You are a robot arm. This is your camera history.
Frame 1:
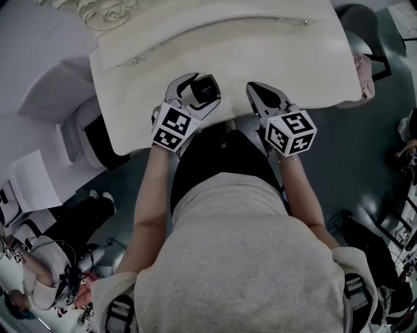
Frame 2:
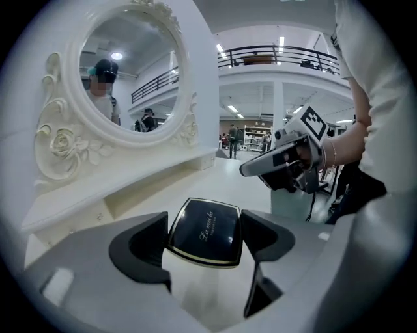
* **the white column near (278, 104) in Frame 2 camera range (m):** 1.875
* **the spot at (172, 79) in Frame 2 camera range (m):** 2.872
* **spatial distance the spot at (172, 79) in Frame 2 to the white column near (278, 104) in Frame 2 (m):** 3.605
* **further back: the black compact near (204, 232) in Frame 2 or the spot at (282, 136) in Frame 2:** spot at (282, 136) in Frame 2
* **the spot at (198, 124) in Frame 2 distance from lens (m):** 0.581
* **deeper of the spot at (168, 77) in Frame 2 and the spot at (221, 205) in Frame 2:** spot at (168, 77) in Frame 2
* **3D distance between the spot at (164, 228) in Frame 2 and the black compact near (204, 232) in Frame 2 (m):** 0.041
